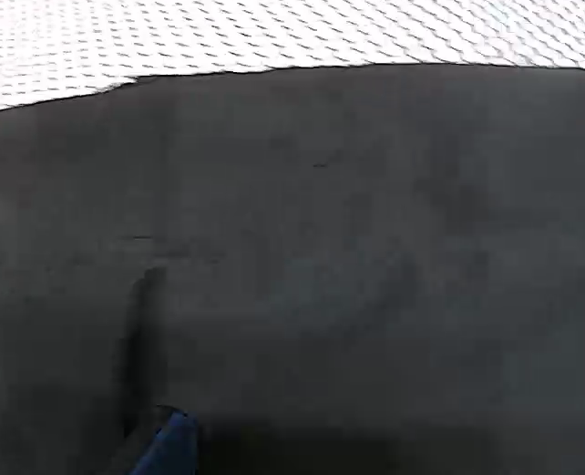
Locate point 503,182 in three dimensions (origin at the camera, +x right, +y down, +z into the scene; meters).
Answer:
(0.058, -0.016, 0.147)

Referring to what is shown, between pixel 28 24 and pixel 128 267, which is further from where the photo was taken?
pixel 28 24

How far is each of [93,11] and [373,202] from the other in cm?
21.1

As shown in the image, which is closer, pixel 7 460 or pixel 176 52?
pixel 7 460

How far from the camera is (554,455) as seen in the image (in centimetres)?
11.0

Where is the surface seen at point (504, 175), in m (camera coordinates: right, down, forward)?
(0.059, -0.018, 0.148)

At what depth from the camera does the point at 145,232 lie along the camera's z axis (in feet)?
0.514

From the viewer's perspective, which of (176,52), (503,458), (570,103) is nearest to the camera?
(503,458)

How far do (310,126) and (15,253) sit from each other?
101 mm

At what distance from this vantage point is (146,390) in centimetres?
13.0

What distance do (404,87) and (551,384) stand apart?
0.104m

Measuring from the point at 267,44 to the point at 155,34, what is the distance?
5.9cm

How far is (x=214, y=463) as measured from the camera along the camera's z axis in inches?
4.84

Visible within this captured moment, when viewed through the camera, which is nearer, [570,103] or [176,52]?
[570,103]

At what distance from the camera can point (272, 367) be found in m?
0.132

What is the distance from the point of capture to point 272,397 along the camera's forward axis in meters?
0.129

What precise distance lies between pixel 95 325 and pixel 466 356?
96mm

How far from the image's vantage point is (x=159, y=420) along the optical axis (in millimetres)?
114

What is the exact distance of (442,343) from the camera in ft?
0.417

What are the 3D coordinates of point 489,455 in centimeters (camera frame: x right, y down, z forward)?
(4.3, 4.9, 11.3)

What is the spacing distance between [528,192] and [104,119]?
0.142 metres

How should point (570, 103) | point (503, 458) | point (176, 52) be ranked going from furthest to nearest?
point (176, 52), point (570, 103), point (503, 458)

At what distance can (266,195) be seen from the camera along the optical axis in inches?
6.17
